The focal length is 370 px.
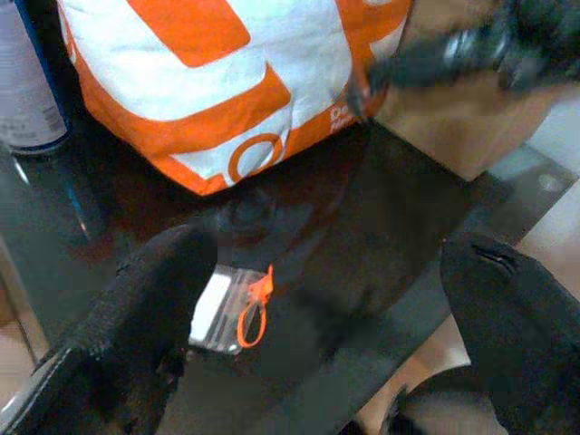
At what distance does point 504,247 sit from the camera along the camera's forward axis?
0.08 m

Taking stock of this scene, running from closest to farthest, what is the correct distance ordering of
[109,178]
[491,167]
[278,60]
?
1. [278,60]
2. [109,178]
3. [491,167]

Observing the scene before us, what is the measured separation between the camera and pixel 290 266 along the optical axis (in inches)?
11.32

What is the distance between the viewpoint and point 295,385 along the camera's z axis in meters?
0.23

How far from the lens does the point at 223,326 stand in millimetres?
239

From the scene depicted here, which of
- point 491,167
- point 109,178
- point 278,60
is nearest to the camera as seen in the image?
point 278,60

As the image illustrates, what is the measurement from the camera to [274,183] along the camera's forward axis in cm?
33.9

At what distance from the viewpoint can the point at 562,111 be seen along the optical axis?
17.49 inches

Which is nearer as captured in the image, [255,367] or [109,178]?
[255,367]

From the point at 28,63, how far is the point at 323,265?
27.7 centimetres

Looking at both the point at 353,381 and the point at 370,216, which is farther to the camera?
the point at 370,216

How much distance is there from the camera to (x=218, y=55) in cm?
24.1

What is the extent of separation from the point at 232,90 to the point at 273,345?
180 mm

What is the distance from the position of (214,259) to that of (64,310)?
0.20 meters

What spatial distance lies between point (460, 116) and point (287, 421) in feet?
1.06

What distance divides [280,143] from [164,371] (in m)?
0.28

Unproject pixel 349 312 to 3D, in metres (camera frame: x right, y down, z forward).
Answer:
(0.043, 0.069, 0.270)

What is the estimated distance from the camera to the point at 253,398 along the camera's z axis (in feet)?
0.74

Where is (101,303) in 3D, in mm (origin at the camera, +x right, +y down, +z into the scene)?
(-33, 15, 63)

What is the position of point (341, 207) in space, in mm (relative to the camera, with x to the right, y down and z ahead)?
(45, -10, 333)

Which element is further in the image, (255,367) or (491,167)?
(491,167)

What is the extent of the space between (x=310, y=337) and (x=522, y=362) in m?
0.20

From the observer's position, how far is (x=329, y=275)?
28.8 centimetres
